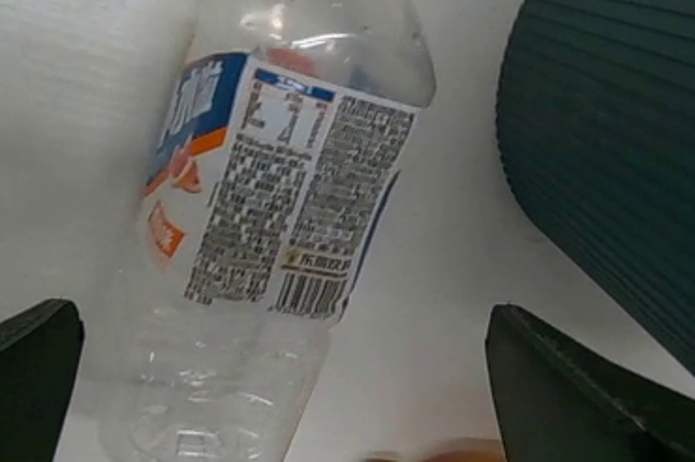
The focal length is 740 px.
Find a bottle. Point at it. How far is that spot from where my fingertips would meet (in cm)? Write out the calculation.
Where the fingertips would meet: pixel (278, 319), depth ≈ 14.9 cm
Bottle: pixel (305, 87), depth ≈ 18.5 cm
Forward = object depth − fingertip depth = 18.5 − 14.9 = 3.6 cm
Right of the fingertips ≈ 0.5 cm
Down from the fingertips ≈ -5.4 cm
Total distance = √(forward² + right² + down²) = √(3.6² + 0.5² + (-5.4)²) = 6.5 cm
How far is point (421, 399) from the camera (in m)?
0.336
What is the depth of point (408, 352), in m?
0.320
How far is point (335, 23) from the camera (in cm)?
18.6
